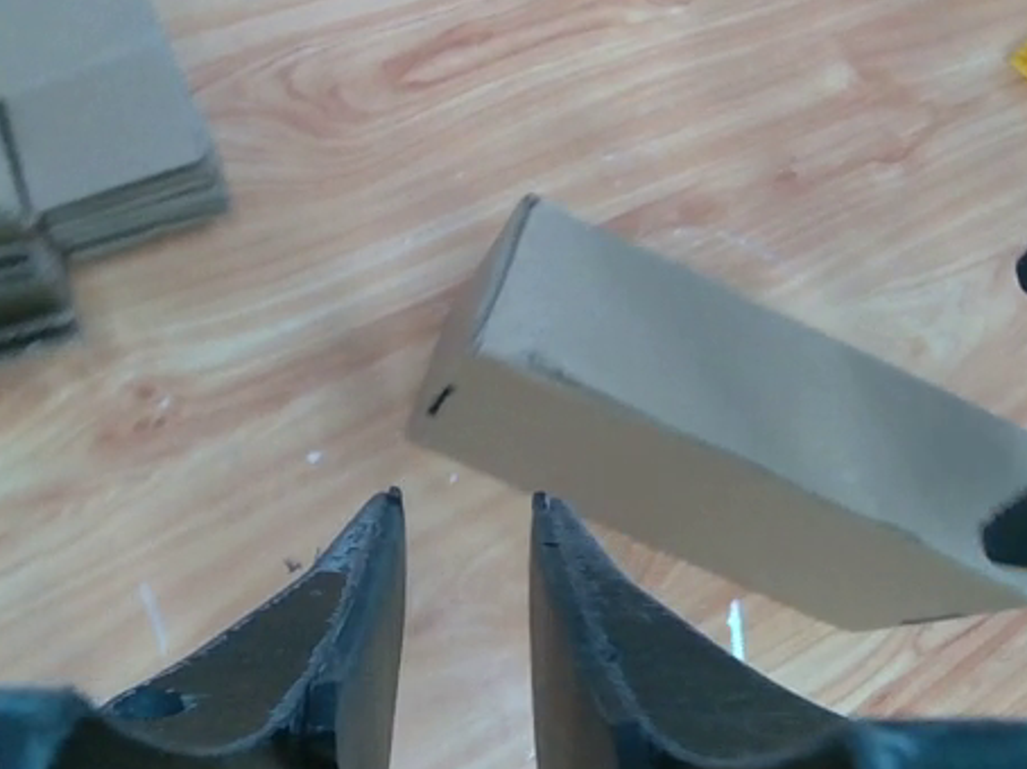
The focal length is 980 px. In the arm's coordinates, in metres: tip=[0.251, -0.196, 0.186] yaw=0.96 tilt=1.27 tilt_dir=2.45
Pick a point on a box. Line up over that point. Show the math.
Box: pixel (629, 392)
Where the gripper would land: (337, 649)
Gap right in the picture ≈ 0.063 m
Gap up in the picture ≈ 0.056 m
Picture right, in the arm's axes = (cos(yaw), sin(yaw)) = (cos(0.96), sin(0.96)) = (0.574, 0.819)
Picture up, in the arm's axes = (-sin(yaw), cos(yaw)) = (-0.819, 0.574)
Move = gap right × picture right + gap up × picture up = 0.063 × (0.574, 0.819) + 0.056 × (-0.819, 0.574) = (-0.010, 0.084) m
Target = tip + move = (0.251, -0.196) + (-0.010, 0.084) = (0.241, -0.112) m
Distance to move = √((-0.010)² + 0.084²) = 0.085 m
Lined up before the move (within 0.02 m)? 0.085 ≥ 0.02, so no
